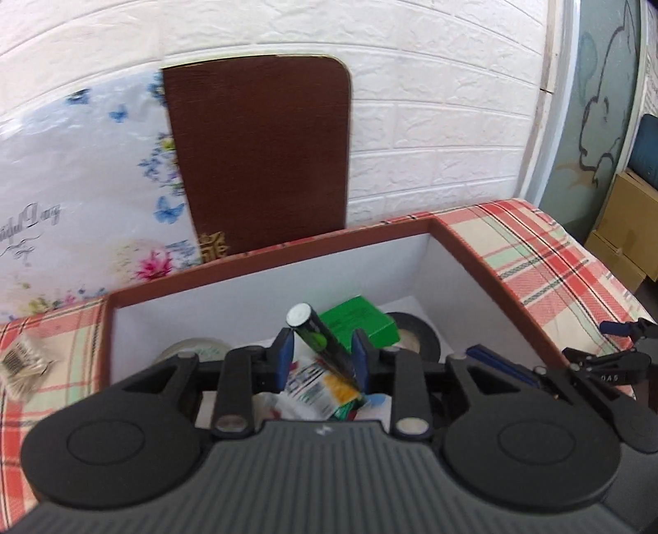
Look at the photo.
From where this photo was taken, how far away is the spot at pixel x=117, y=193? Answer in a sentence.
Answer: The spot at pixel x=117, y=193 is at a depth of 0.274 m.
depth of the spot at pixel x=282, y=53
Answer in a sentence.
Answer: The z-distance from the camera to the spot at pixel x=282, y=53 is 0.278 m.
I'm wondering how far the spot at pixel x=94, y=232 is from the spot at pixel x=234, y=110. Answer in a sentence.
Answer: The spot at pixel x=234, y=110 and the spot at pixel x=94, y=232 sit about 0.211 m from each other.
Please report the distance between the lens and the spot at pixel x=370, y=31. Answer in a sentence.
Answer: From where the picture was taken, the spot at pixel x=370, y=31 is about 0.293 m away.
